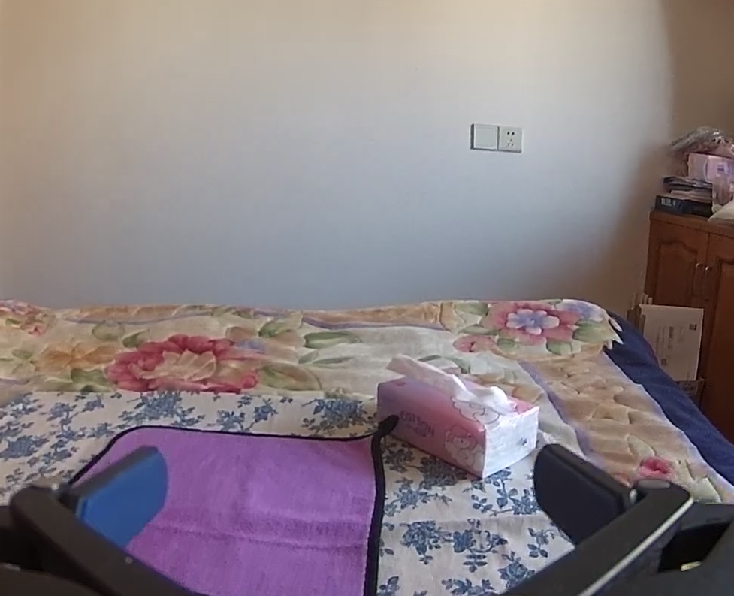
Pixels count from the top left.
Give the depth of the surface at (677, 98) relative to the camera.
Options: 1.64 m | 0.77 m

1.64 m

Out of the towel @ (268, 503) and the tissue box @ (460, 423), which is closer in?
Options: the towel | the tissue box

the towel

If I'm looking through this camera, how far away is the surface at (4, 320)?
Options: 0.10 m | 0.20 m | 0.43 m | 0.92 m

0.92 m

